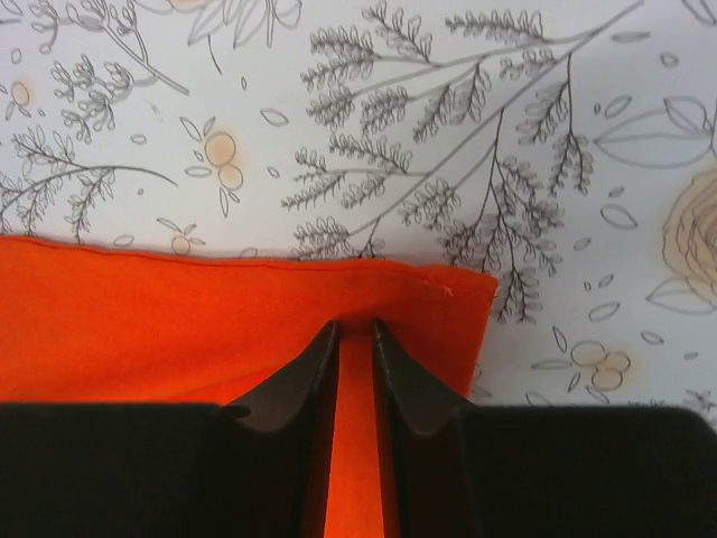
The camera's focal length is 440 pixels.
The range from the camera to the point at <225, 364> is 18 cm.
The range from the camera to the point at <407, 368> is 10 cm.
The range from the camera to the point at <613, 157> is 11 cm.
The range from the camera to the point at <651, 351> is 13 cm.
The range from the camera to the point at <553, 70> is 11 cm.
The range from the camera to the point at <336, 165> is 14 cm.
